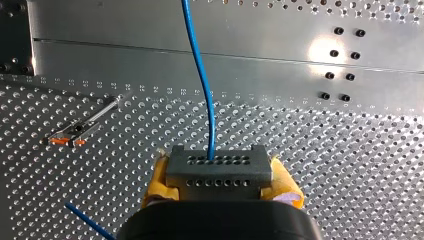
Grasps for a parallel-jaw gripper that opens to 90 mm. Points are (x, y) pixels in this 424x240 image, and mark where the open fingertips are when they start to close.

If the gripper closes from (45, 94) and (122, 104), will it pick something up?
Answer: No

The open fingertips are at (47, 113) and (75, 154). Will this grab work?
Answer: Yes

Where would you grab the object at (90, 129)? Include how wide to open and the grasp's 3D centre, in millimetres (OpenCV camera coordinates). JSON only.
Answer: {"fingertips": [[72, 118], [76, 146]], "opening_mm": 31, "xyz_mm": [-145, 5, 315]}

